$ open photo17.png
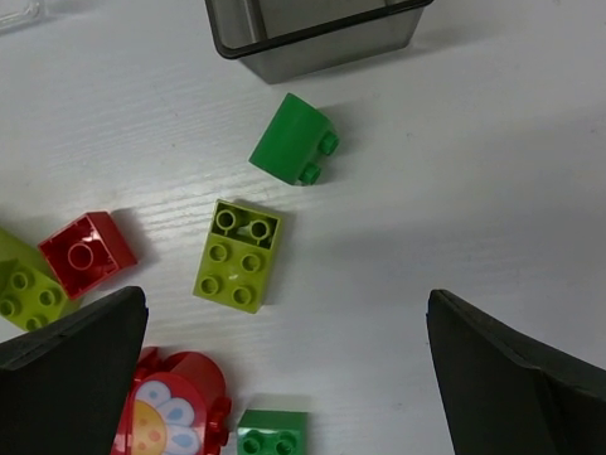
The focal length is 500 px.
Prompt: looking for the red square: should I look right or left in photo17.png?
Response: left

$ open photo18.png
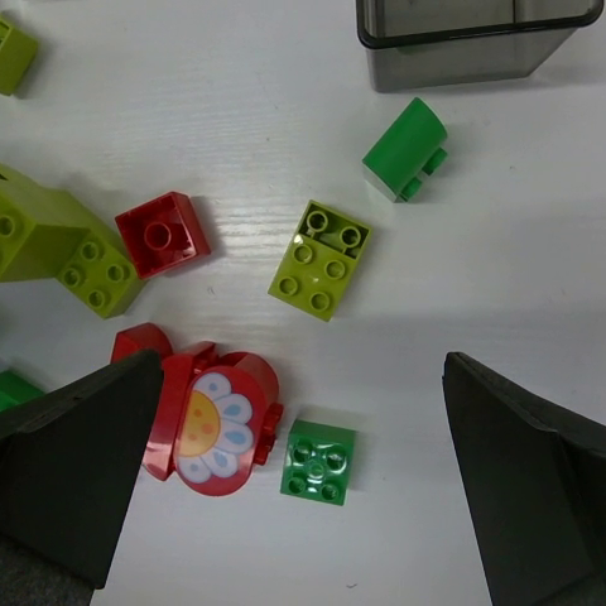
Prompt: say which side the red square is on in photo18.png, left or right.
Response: left

